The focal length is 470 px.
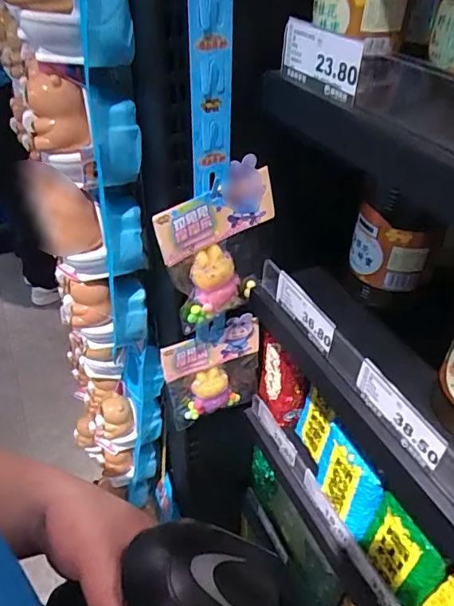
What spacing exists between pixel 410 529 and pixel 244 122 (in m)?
0.391

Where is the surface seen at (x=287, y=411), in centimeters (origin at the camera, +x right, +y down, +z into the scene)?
(8.1, 14.4, 62.7)

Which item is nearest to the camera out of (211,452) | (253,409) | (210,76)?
(210,76)

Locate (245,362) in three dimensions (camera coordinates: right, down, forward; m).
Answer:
(0.026, 0.081, 0.643)

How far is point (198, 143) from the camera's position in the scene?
41.4 cm

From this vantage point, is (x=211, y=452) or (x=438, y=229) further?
(x=211, y=452)

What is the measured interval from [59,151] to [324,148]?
0.245m

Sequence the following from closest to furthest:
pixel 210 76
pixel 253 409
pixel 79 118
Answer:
pixel 210 76 < pixel 79 118 < pixel 253 409

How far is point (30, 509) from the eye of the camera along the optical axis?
34.6cm

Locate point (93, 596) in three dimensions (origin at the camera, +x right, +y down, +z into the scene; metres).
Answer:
(-0.082, 0.179, 0.287)

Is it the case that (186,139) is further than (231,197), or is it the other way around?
(231,197)

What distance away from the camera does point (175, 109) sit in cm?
39.9

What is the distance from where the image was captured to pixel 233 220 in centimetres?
47.4

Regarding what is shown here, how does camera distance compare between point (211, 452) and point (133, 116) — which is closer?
point (133, 116)

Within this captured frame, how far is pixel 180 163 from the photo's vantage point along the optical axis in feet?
1.409

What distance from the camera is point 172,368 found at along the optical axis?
571 millimetres

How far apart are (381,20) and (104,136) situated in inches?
9.98

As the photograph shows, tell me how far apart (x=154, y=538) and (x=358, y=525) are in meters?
0.297

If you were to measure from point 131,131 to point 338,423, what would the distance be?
0.358 m

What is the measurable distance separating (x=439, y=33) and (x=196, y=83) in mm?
184

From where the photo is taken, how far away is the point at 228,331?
0.576m

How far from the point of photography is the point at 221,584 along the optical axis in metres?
0.288

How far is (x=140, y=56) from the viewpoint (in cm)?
40.5
